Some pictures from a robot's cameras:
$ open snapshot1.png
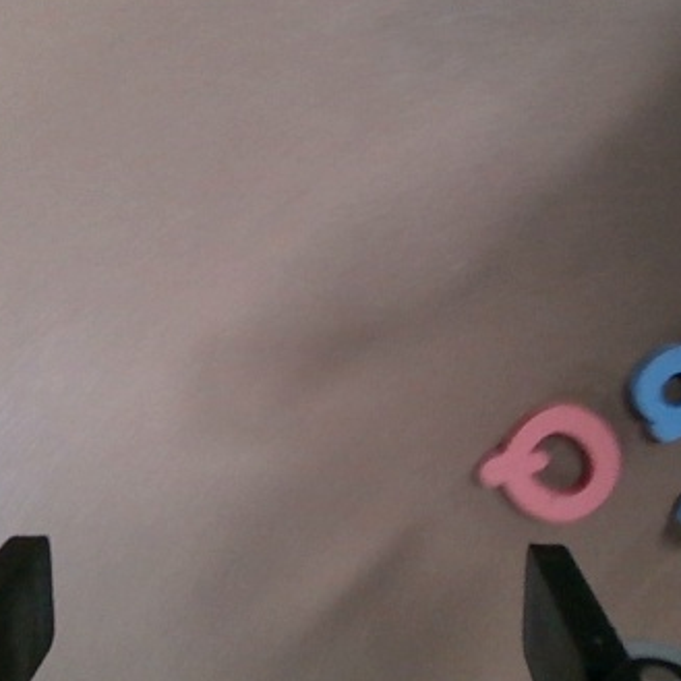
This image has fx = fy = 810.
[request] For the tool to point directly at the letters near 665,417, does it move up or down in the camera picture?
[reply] up
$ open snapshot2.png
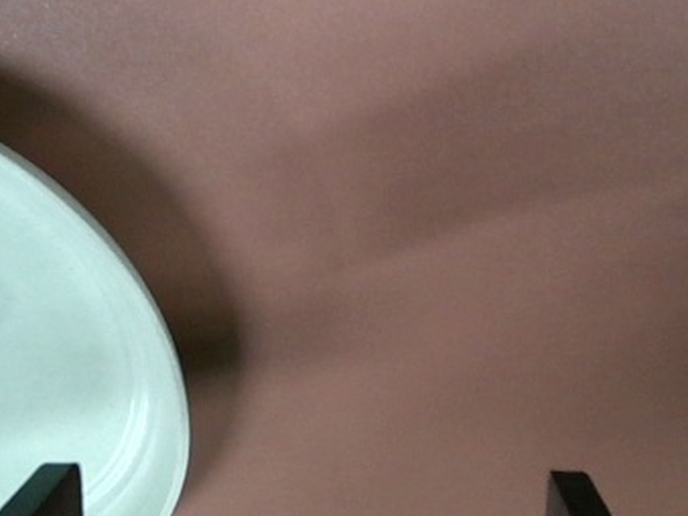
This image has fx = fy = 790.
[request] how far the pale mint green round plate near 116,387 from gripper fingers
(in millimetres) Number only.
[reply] 110
